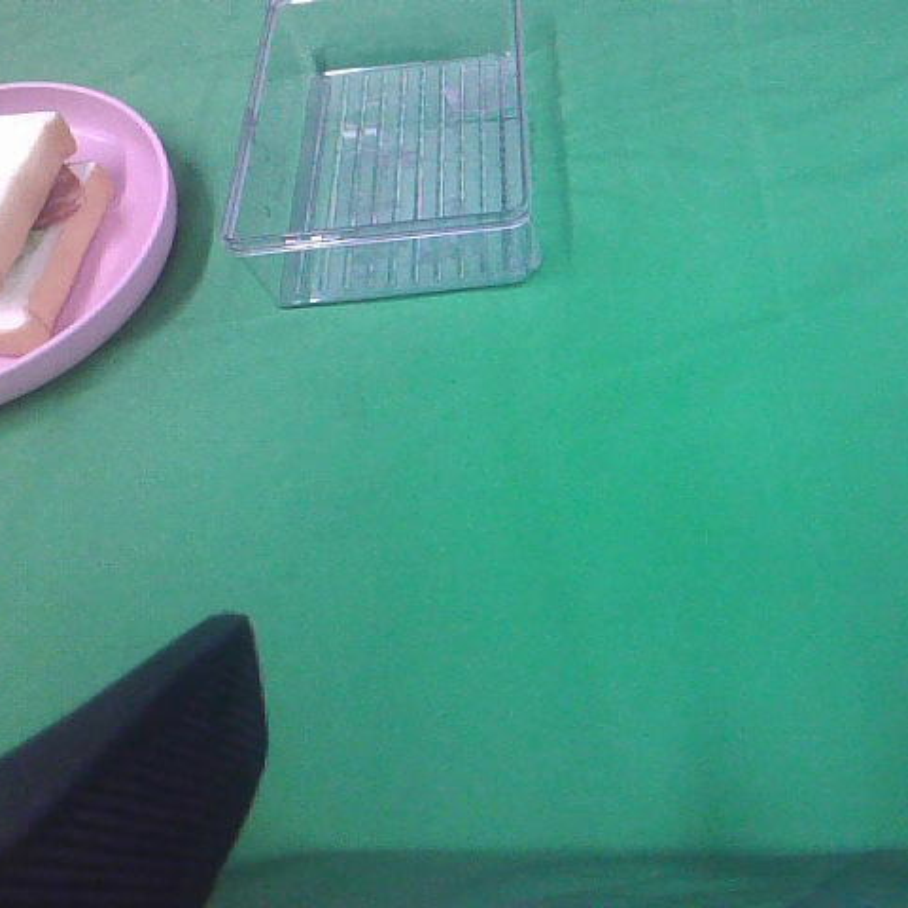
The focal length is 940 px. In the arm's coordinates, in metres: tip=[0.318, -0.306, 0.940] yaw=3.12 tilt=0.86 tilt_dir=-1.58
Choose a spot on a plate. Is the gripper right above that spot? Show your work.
Plate: at (127, 254)
Going straight down, the gripper lands at: (580, 827)
Error right in the picture ~ -0.218 m
Error up in the picture ~ 0.258 m
Picture right, in the arm's axes = (cos(yaw), sin(yaw)) = (cos(3.12), sin(3.12)) = (-1.000, 0.022)
Picture up, in the arm's axes = (-sin(yaw), cos(yaw)) = (-0.022, -1.000)
Move = error right * picture right + error up * picture up = -0.218 * (-1.000, 0.022) + 0.258 * (-0.022, -1.000) = (0.212, -0.263) m
Target = tip + move = (0.318, -0.306) + (0.212, -0.263) = (0.530, -0.569) m
Distance to move = sqrt(0.212**2 + (-0.263)**2) = 0.338 m
Lined up (within 0.02 m)? 0.338 >= 0.02, so no
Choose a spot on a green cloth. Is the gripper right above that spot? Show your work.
Green cloth: at (598, 547)
Going straight down, the gripper lands at: (580, 827)
Error right in the picture ~ 0.007 m
Error up in the picture ~ 0.098 m
Picture right, in the arm's axes = (cos(yaw), sin(yaw)) = (cos(3.12), sin(3.12)) = (-1.000, 0.022)
Picture up, in the arm's axes = (-sin(yaw), cos(yaw)) = (-0.022, -1.000)
Move = error right * picture right + error up * picture up = 0.007 * (-1.000, 0.022) + 0.098 * (-0.022, -1.000) = (-0.009, -0.098) m
Target = tip + move = (0.318, -0.306) + (-0.009, -0.098) = (0.309, -0.404) m
Distance to move = sqrt((-0.009)**2 + (-0.098)**2) = 0.098 m
Lined up (within 0.02 m)? 0.098 >= 0.02, so no
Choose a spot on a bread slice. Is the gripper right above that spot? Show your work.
Bread slice: at (23, 313)
Going straight down, the gripper lands at: (580, 827)
Error right in the picture ~ -0.243 m
Error up in the picture ~ 0.210 m
Picture right, in the arm's axes = (cos(yaw), sin(yaw)) = (cos(3.12), sin(3.12)) = (-1.000, 0.022)
Picture up, in the arm's axes = (-sin(yaw), cos(yaw)) = (-0.022, -1.000)
Move = error right * picture right + error up * picture up = -0.243 * (-1.000, 0.022) + 0.210 * (-0.022, -1.000) = (0.238, -0.215) m
Target = tip + move = (0.318, -0.306) + (0.238, -0.215) = (0.556, -0.521) m
Distance to move = sqrt(0.238**2 + (-0.215)**2) = 0.321 m
Lined up (within 0.02 m)? 0.321 >= 0.02, so no
